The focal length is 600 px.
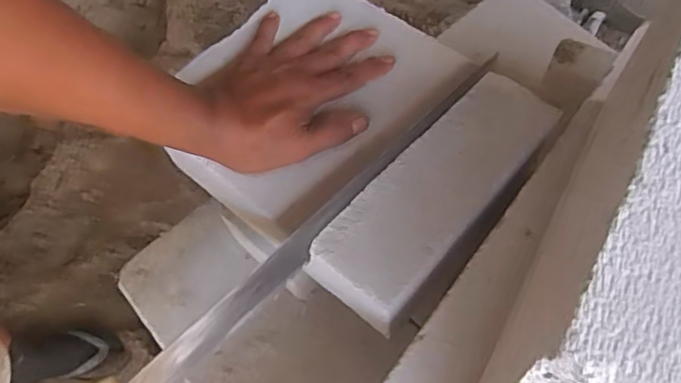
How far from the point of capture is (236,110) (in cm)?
43.6

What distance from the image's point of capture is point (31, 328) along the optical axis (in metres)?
1.260

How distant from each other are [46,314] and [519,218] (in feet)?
3.793

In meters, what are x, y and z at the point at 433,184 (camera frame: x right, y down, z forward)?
(0.068, -0.005, 0.440)

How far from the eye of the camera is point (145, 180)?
1.606m

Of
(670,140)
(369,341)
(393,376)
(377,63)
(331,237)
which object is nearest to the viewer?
(670,140)

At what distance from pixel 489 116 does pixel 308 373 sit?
31.2 centimetres

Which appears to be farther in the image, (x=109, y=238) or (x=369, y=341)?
(x=109, y=238)

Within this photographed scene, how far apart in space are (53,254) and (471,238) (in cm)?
125.4

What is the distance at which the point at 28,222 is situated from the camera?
1.492 m

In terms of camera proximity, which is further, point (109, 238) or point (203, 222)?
point (109, 238)

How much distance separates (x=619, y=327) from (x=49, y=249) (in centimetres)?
148.8

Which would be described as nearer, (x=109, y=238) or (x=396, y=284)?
(x=396, y=284)

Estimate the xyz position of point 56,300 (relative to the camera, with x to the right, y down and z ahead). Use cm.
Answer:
(-61.5, 23.6, 130.4)

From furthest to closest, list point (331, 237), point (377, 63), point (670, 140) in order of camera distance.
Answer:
point (377, 63) > point (331, 237) > point (670, 140)

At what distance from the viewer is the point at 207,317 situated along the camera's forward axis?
1.261 feet

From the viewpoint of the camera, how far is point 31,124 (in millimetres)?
2355

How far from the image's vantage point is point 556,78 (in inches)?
24.03

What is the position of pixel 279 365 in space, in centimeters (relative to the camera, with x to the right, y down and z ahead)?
(-6.1, 17.3, 60.0)

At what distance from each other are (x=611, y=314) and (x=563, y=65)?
467 mm

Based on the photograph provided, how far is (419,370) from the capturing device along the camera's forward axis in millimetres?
387

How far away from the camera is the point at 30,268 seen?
138.7 cm

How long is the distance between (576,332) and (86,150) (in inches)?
66.08
